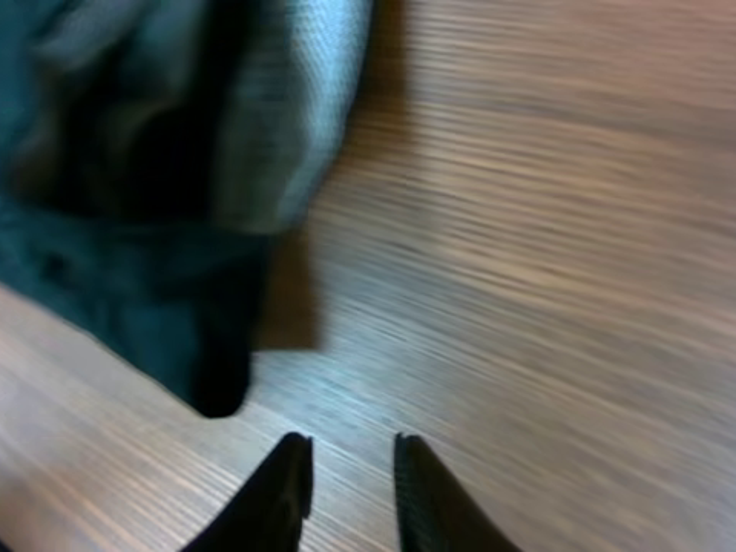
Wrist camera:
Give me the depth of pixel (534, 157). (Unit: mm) I'd say 136 mm.
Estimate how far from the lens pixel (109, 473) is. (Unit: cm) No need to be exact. I'd estimate 29 cm.
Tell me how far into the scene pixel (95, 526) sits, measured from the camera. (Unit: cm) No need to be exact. It's 32 cm away.
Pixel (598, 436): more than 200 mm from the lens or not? no
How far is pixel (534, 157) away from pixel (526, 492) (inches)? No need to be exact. About 4 in, straight-line.
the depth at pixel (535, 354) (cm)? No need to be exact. It's roughly 15 cm from the lens.
